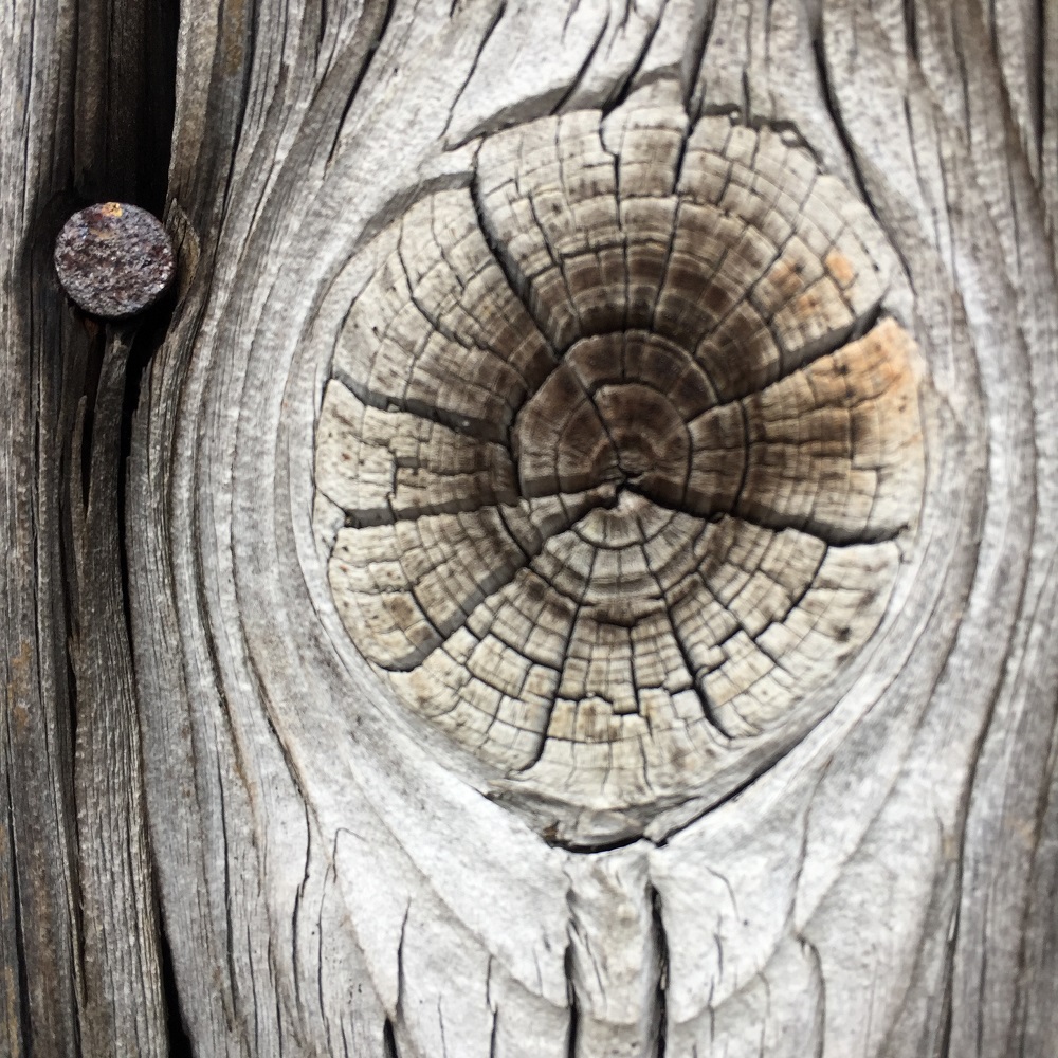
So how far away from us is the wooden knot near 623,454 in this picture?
10.4 centimetres
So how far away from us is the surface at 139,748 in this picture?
11.6 centimetres
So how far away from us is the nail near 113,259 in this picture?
10.9 centimetres
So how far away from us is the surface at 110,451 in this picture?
11.4 centimetres
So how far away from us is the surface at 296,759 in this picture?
11.3 centimetres
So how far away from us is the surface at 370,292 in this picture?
10.7 centimetres
